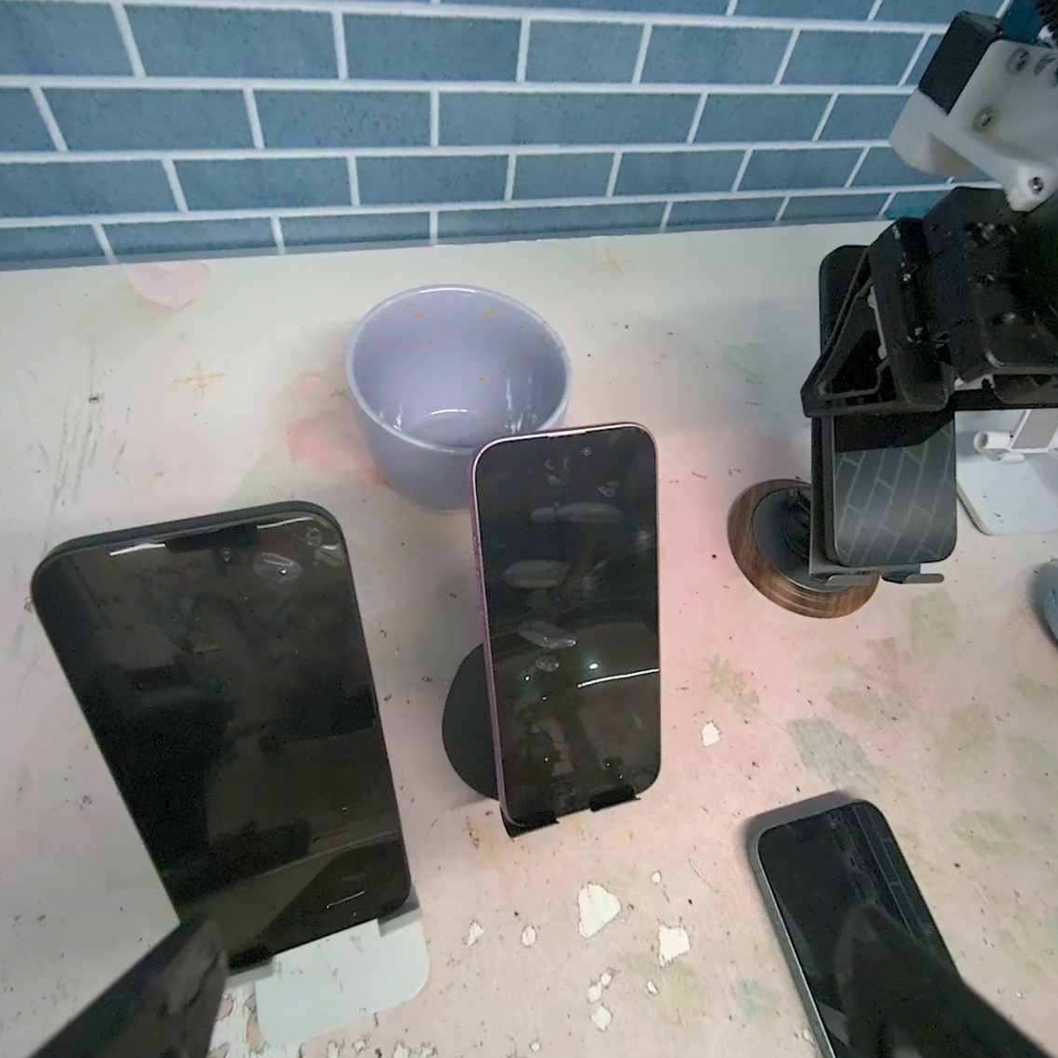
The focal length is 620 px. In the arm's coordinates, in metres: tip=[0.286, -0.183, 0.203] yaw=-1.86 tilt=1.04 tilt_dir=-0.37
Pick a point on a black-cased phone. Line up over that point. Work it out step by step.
Black-cased phone: at (565, 488)
Where the gripper would land: (451, 984)
Gap right in the image ≈ 0.025 m
Gap up in the image ≈ 0.136 m
Image right, in the arm's axes = (cos(yaw), sin(yaw)) = (cos(-1.86), sin(-1.86)) = (-0.285, -0.958)
Image up, in the arm's axes = (-sin(yaw), cos(yaw)) = (0.958, -0.285)
Move = gap right · image right + gap up · image up = 0.025 · (-0.285, -0.958) + 0.136 · (0.958, -0.285) = (0.123, -0.063) m
Target = tip + move = (0.286, -0.183) + (0.123, -0.063) = (0.409, -0.246) m
Length of the move = √(0.123² + (-0.063)²) = 0.138 m
Lined up before the move (within 0.02 m)? 0.138 ≥ 0.02, so no
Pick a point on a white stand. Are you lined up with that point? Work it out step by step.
White stand: at (349, 975)
Where the gripper would land: (451, 984)
Gap right in the image ≈ -0.041 m
Gap up in the image ≈ 0.002 m
Image right, in the arm's axes = (cos(yaw), sin(yaw)) = (cos(-1.86), sin(-1.86)) = (-0.285, -0.958)
Image up, in the arm's axes = (-sin(yaw), cos(yaw)) = (0.958, -0.285)
Move = gap right · image right + gap up · image up = -0.041 · (-0.285, -0.958) + 0.002 · (0.958, -0.285) = (0.014, 0.039) m
Target = tip + move = (0.286, -0.183) + (0.014, 0.039) = (0.300, -0.144) m
Length of the move = √(0.014² + 0.039²) = 0.041 m
Lined up (within 0.02 m)? 0.041 ≥ 0.02, so no
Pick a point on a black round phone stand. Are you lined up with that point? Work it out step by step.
Black round phone stand: at (467, 731)
Where the gripper would land: (451, 984)
Gap right in the image ≈ 0.002 m
Gap up in the image ≈ 0.099 m
Image right, in the arm's axes = (cos(yaw), sin(yaw)) = (cos(-1.86), sin(-1.86)) = (-0.285, -0.958)
Image up, in the arm's axes = (-sin(yaw), cos(yaw)) = (0.958, -0.285)
Move = gap right · image right + gap up · image up = 0.002 · (-0.285, -0.958) + 0.099 · (0.958, -0.285) = (0.094, -0.030) m
Target = tip + move = (0.286, -0.183) + (0.094, -0.030) = (0.380, -0.213) m
Length of the move = √(0.094² + (-0.030)²) = 0.099 m
Lined up (within 0.02 m)? 0.099 ≥ 0.02, so no
